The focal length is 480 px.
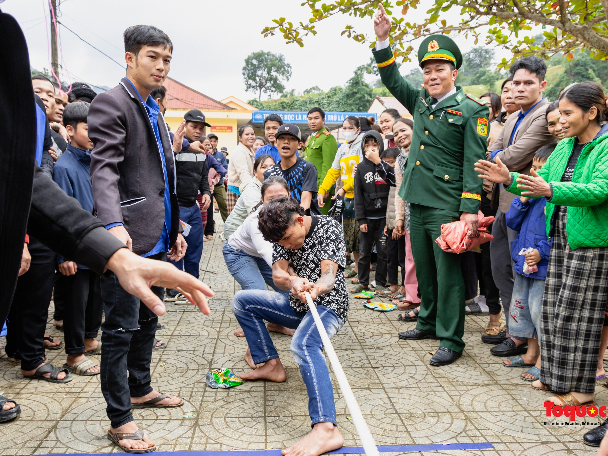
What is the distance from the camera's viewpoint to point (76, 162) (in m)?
3.71

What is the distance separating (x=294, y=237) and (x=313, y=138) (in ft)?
14.8

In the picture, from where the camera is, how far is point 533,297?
136 inches

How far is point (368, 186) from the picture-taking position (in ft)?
19.5

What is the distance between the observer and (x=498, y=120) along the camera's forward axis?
17.5 ft

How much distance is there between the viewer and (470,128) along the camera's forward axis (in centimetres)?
377

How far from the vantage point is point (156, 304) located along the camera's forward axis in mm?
1111

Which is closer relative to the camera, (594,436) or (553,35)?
(594,436)

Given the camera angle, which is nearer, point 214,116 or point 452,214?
point 452,214

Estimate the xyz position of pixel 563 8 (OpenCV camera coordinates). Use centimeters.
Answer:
(269, -227, 494)

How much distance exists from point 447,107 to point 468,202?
81cm

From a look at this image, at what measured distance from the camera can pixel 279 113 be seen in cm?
2879

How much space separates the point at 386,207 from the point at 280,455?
3922 millimetres

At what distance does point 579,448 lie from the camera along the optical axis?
252 centimetres

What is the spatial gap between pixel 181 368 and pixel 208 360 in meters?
0.24

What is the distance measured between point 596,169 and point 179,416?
2901 millimetres

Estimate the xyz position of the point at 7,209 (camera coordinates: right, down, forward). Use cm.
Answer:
(-57, -4, 93)

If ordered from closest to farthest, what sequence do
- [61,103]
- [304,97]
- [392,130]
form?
1. [61,103]
2. [392,130]
3. [304,97]

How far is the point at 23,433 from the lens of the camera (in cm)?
272

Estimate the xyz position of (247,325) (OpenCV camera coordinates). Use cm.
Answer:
(-40, 68, 338)

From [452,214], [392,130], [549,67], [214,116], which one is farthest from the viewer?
[549,67]

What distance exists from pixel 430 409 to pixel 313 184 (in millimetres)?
2653

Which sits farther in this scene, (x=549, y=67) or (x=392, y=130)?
(x=549, y=67)
